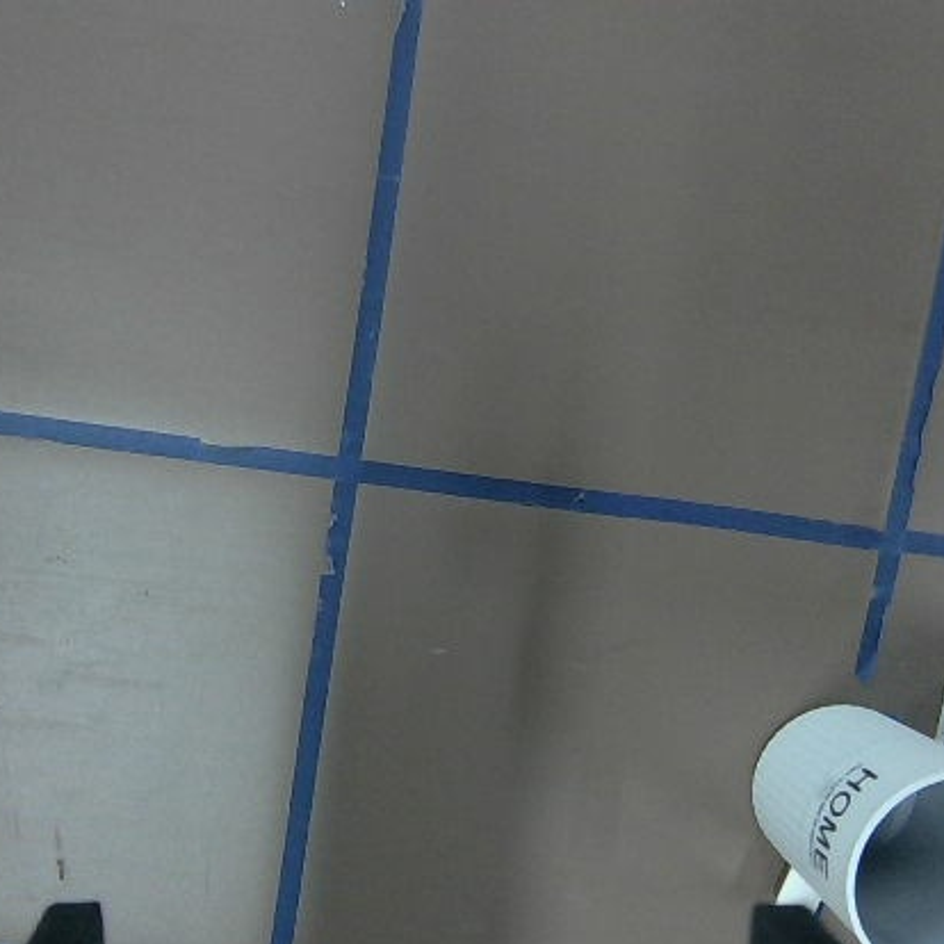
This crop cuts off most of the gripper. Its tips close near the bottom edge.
To line up with the cup, the gripper must shift right.
